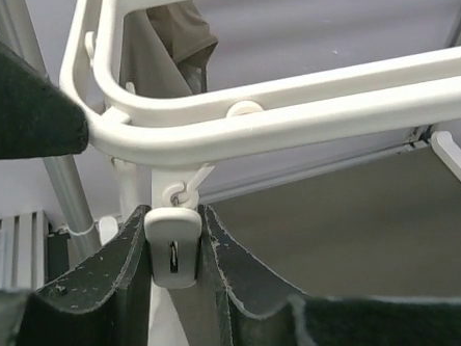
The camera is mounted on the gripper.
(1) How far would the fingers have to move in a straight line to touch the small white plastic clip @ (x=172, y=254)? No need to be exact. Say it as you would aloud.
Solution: three centimetres
